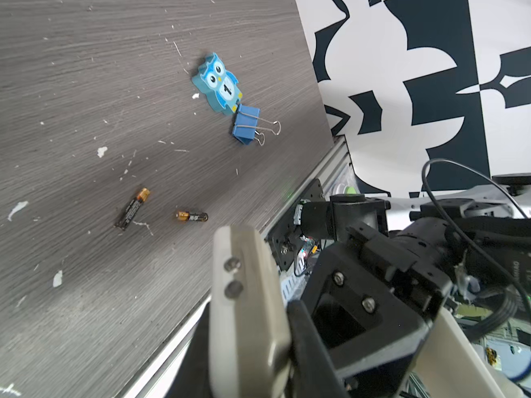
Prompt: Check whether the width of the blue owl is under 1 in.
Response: no

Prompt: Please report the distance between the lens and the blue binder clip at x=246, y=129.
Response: 15.6 in

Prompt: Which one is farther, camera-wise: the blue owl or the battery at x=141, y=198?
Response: the blue owl

